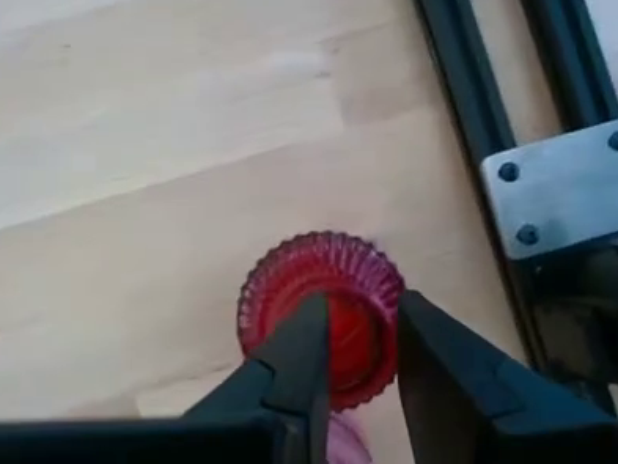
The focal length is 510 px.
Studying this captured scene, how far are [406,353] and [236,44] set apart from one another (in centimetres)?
20.5

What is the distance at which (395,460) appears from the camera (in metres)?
0.25

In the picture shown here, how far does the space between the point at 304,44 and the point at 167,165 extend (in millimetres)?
91

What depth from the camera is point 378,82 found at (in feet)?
0.83

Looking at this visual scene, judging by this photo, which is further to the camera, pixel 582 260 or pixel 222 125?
pixel 222 125

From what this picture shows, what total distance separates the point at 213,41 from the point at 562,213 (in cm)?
18.6

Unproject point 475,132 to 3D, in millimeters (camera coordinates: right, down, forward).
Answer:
(80, -47, 240)

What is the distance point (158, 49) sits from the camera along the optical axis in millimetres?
252

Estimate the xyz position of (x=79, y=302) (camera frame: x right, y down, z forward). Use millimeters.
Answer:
(-111, 34, 248)

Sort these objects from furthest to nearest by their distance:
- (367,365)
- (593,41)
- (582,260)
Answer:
(593,41), (582,260), (367,365)

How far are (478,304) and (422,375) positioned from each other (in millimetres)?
182

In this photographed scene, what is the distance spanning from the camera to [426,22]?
0.25 metres

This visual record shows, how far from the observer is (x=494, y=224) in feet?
0.81

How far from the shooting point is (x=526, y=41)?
254 mm

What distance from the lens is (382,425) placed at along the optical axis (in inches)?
9.85

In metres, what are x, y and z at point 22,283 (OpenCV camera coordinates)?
(-0.138, 0.025, 0.247)

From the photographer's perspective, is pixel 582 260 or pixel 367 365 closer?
pixel 367 365

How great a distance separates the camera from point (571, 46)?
24.4 cm

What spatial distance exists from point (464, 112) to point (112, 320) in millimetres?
197

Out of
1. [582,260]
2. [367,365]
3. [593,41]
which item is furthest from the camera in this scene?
[593,41]

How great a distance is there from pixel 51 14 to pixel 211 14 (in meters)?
0.08

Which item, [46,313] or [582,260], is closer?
[582,260]

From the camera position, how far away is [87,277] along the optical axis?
24.8 cm
